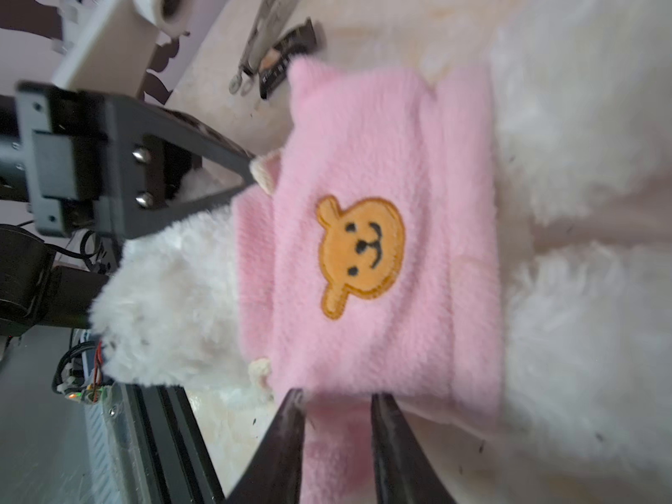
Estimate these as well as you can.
(1) what is distance of the pink hoodie near (371, 308) to the camera
A: 166 millimeters
B: 93 millimeters
C: 52 millimeters
Solution: B
(2) Is the closest approach of the TCP's axis to the teddy bear near (637, 61) within 50 millimeters?
A: Yes
B: No
Solution: B
(3) Looking at the gripper, is the pink hoodie near (371, 308) off to its left or its right?
A: left
B: right
Solution: B
(4) how much further does the gripper need to advance to be level with the teddy bear near (637, 61)
Solution: 10 millimeters
